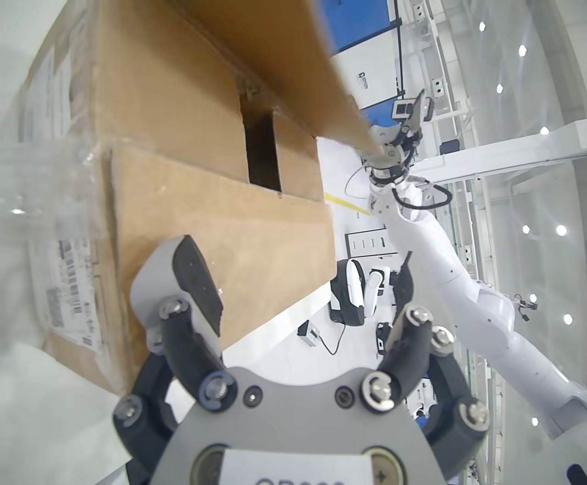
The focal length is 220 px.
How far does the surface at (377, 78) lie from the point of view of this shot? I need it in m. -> 2.843
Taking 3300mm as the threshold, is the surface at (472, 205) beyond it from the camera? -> Yes
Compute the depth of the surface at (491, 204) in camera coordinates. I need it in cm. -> 531.6
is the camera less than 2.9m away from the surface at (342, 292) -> Yes
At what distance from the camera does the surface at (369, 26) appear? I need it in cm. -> 211.1
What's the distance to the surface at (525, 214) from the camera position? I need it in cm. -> 475.8
